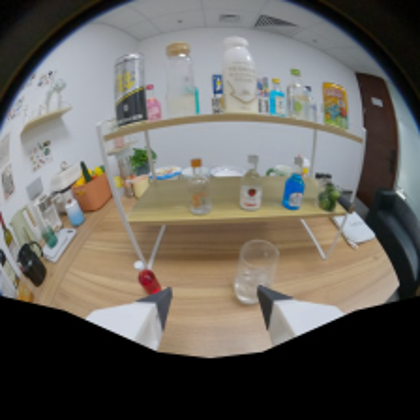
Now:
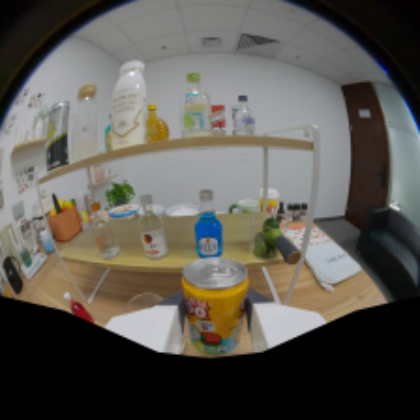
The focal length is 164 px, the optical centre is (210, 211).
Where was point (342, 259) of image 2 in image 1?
[361, 225]
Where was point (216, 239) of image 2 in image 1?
[302, 194]
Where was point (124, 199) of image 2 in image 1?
[147, 163]
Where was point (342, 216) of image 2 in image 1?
[352, 192]
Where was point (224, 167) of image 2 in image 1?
[243, 133]
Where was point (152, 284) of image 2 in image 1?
[215, 240]
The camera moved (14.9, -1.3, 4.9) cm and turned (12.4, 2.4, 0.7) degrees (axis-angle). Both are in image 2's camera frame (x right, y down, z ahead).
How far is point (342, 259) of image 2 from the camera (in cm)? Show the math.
In image 1: (361, 225)
Lens distortion: too large to triangulate
Depth by eye ≈ 36.7 cm
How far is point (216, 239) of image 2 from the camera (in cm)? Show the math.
In image 1: (302, 194)
Lens distortion: too large to triangulate
Depth by eye ≈ 22.7 cm
